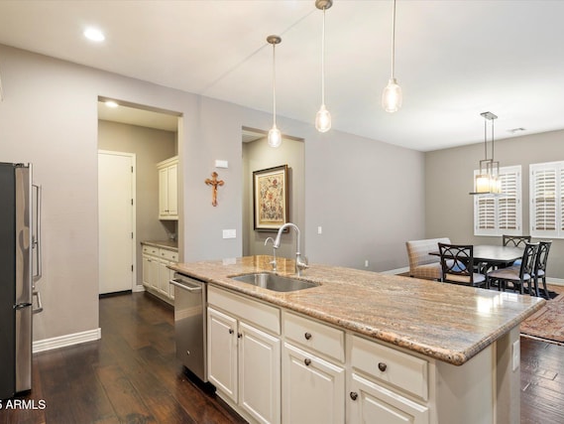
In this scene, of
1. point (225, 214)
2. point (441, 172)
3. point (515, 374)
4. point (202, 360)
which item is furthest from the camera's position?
point (441, 172)

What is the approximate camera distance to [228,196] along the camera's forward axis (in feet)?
14.4

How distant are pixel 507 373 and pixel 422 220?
682 centimetres

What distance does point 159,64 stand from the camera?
3345 millimetres

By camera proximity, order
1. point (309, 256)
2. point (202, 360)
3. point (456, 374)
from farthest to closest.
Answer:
point (309, 256), point (202, 360), point (456, 374)

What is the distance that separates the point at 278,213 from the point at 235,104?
2066mm

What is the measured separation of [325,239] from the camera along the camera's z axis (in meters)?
5.59

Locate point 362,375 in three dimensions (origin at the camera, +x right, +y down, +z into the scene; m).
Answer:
(0.32, 0.66, 1.31)

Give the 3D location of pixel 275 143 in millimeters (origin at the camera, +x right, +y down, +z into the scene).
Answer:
(-58, -597, 2866)

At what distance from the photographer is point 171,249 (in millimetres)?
4629

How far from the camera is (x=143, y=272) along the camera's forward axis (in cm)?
571

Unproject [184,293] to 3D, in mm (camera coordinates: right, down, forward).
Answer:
(-764, 641, 2611)

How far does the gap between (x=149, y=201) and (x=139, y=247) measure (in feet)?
2.72

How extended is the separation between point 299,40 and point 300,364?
2.59 metres

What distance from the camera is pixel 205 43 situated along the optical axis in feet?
9.64

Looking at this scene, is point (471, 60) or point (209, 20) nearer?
point (209, 20)

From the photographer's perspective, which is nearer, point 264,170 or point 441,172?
point 264,170

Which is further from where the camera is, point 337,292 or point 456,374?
point 337,292

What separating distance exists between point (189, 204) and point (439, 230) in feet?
19.5

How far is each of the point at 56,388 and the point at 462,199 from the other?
7.48 meters

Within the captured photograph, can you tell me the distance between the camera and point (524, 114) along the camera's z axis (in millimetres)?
4908

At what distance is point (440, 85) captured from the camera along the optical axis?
12.6ft

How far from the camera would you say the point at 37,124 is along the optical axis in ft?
10.4
